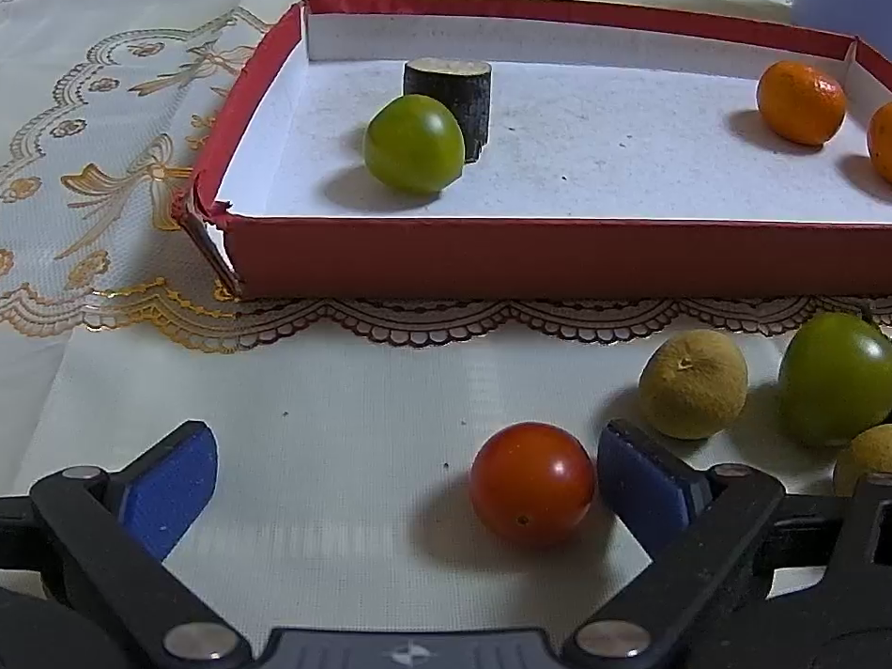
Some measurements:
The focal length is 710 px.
Q: Would you say the green tomato at 412,142 is wider than 70 millimetres?
A: No
Q: Estimate how far from the lens the yellowish fruit at 694,384 is.
A: Approx. 154 millimetres
Q: What's the depth to the green fruit at 839,367?
A: Approx. 148 millimetres
